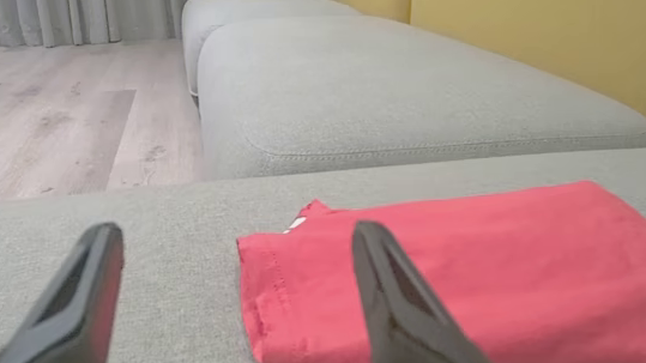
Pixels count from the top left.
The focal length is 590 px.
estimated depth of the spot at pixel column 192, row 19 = 214.9 cm
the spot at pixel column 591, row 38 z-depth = 97.5 cm
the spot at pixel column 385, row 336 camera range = 8.5 cm
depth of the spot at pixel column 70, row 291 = 8.5 cm
